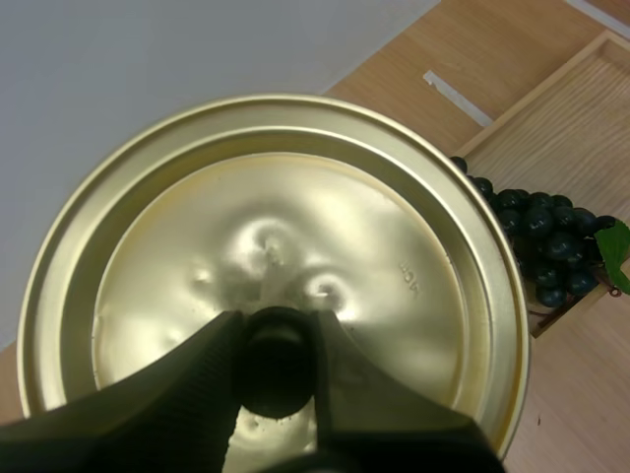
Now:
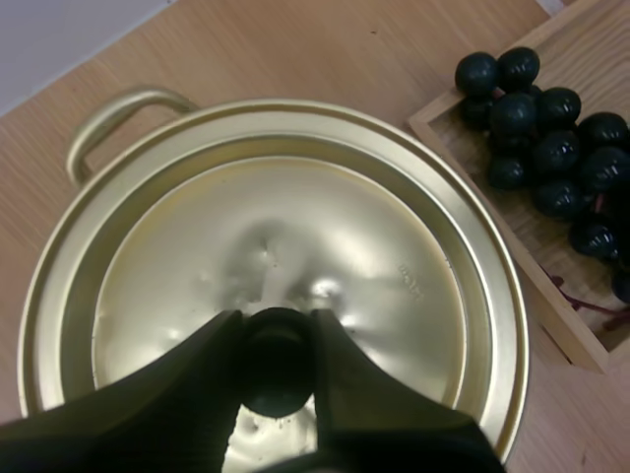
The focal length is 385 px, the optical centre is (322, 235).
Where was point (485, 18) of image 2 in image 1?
[442, 135]
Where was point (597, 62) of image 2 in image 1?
[516, 155]
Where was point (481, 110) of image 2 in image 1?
hidden
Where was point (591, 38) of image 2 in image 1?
[510, 141]
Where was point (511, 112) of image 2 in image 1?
hidden
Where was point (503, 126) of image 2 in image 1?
hidden
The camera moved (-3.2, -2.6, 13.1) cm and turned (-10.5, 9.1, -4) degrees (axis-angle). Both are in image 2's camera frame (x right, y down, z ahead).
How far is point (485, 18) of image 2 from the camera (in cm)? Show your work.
In image 1: (442, 135)
Lens distortion: small
Without the rotation = (442, 135) rotated by (10.5, -9.1, 4) degrees = (392, 68)
Shift in x = 392 - 485 = -93 px
Pixels from centre = 392 - 322 = 70 px
Depth = (focal length × move right - pixels from centre × move ahead) / shift = (385 × (-3.2) - 70 × 13.1) / (-93) = (-1232 - 917) / (-93) = -2149 / (-93) = 23.1 cm
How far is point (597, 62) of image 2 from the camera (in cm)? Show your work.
In image 1: (516, 155)
Lens distortion: small
Without the rotation = (516, 155) rotated by (10.5, -9.1, 4) degrees = (459, 97)
Shift in x = 459 - 597 = -138 px
Pixels from centre = 459 - 322 = 137 px
Depth = (focal length × move right - pixels from centre × move ahead) / shift = (385 × (-3.2) - 137 × 13.1) / (-138) = (-1232 - 1794.7) / (-138) = -3026.7 / (-138) = 21.9 cm
